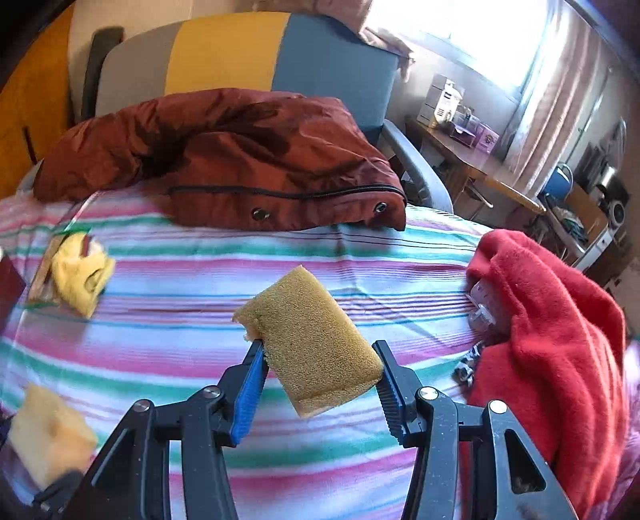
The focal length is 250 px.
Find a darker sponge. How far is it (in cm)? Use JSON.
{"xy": [312, 344], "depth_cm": 10.4}
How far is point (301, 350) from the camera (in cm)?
10.4
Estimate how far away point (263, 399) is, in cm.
14.9
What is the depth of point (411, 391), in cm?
7.5
